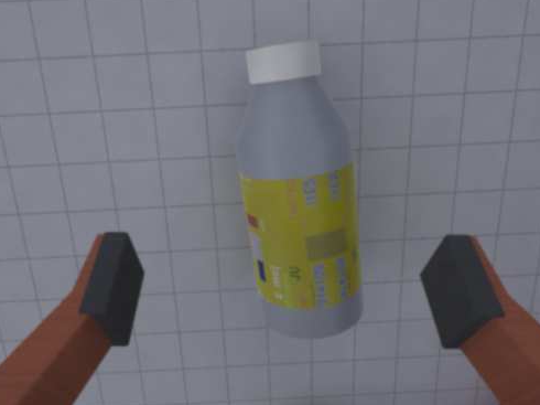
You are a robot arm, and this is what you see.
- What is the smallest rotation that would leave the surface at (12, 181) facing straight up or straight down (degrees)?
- 0 degrees
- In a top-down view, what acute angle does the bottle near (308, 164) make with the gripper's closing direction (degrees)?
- 82 degrees
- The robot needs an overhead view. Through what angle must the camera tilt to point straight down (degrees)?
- 19 degrees
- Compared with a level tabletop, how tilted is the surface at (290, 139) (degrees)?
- 28 degrees
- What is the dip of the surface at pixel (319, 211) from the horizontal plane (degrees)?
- 11 degrees
